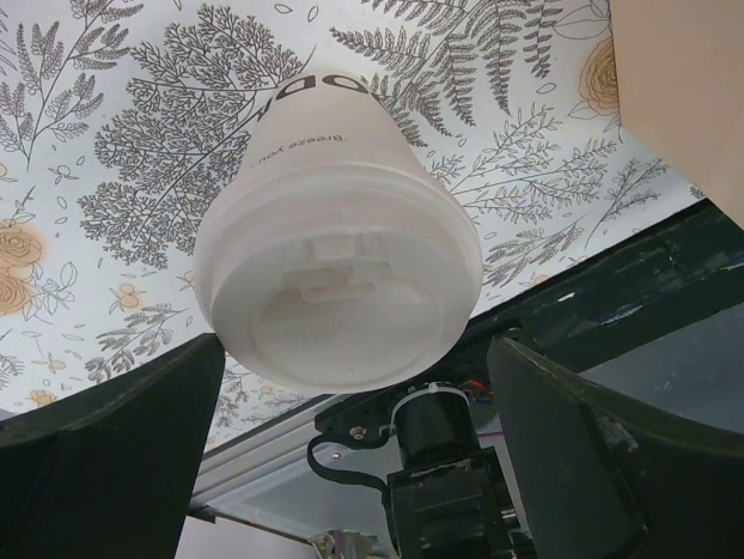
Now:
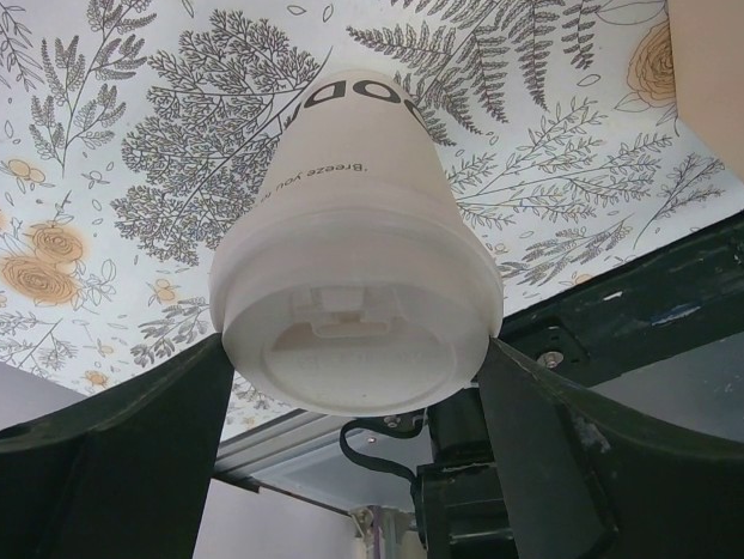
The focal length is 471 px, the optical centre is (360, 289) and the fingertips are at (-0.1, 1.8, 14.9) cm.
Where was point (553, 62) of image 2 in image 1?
[515, 70]
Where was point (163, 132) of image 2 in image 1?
[140, 125]
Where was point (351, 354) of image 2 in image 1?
[339, 321]
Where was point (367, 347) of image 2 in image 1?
[355, 313]
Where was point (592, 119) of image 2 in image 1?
[549, 124]
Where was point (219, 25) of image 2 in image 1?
[206, 20]
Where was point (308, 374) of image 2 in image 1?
[295, 347]
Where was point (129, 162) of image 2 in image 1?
[102, 156]
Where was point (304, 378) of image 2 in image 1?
[291, 353]
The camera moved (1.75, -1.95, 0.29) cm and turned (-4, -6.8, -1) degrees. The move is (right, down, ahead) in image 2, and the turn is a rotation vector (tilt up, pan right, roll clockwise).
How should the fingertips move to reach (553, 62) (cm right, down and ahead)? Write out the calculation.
Match in image 1: (515, 70)
Lens distortion: small
With the camera's turn undone = (515, 70) rotated by (4, 6.8, 1) degrees = (592, 20)
Disparity in y = 20 - 62 = -42 px
Pixels from centre = 20 - 289 = -269 px
Depth = (focal length × move down - pixels from centre × move ahead) / disparity = (471 × (-1.95) - (-269) × 0.29) / (-42) = (-918.45 - (-78.01)) / (-42) = -840.44 / (-42) = 20.0 cm
Right of the camera = (x - centre x) × depth / focal length = (553 - 360) × 20.0 / 471 = 8.2 cm
Down from the camera = (y - centre y) × depth / focal length = (62 - 289) × 20.0 / 471 = -9.6 cm
Offset = (right, down, depth) - fingertips = (8.2, -9.6, 20.0) - (-0.1, 1.8, 14.9) = (8.3, -11.4, 5.1) cm
Between the fingers? no
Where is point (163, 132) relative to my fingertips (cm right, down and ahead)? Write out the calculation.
Match in image 1: (140, 125)
Lens distortion: small
With the camera's turn undone = (140, 125) rotated by (4, 6.8, 1) degrees = (203, 93)
Disparity in x = 203 - 163 = 40 px
Pixels from centre = 203 - 360 = -157 px
Depth = (focal length × move right - pixels from centre × move ahead) / disparity = (471 × 1.75 - (-157) × 0.29) / 40 = (824.25 - (-45.53)) / 40 = 869.78 / 40 = 21.7 cm
Right of the camera = (x - centre x) × depth / focal length = (163 - 360) × 21.7 / 471 = -9.1 cm
Down from the camera = (y - centre y) × depth / focal length = (132 - 289) × 21.7 / 471 = -7.2 cm
Offset = (right, down, depth) - fingertips = (-9.1, -7.2, 21.7) - (-0.1, 1.8, 14.9) = (-9.0, -9.0, 6.8) cm
Between the fingers? no
